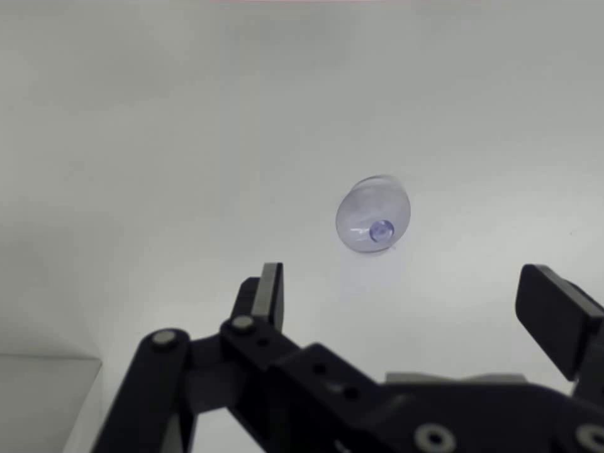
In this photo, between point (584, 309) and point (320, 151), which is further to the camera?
point (320, 151)

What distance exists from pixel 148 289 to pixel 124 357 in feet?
0.171

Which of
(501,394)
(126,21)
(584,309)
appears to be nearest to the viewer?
(501,394)

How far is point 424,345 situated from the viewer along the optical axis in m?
0.294

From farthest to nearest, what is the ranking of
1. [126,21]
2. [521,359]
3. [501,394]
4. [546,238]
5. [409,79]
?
1. [521,359]
2. [546,238]
3. [409,79]
4. [126,21]
5. [501,394]

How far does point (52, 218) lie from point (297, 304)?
0.464 feet

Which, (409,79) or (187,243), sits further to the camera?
(187,243)

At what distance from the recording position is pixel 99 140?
0.210 m

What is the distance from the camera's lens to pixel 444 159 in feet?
0.778

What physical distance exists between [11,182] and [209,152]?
0.316ft

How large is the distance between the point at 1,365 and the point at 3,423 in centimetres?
4.5

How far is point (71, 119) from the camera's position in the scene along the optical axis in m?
0.205

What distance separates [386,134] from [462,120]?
0.042 m

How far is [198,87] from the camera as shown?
20.6cm

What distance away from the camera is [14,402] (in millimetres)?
226

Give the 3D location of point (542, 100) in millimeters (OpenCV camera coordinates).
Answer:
(130, -68, 229)

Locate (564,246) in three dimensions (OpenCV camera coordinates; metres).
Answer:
(0.169, 0.013, 0.273)

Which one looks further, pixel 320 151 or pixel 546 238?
pixel 546 238

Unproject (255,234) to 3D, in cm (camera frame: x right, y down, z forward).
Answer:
(-2.6, 0.5, 24.2)

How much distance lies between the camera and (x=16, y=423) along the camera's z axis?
8.49 inches

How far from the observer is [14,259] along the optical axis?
0.757ft

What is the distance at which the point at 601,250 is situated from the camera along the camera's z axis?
0.278m

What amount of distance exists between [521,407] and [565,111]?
0.690ft
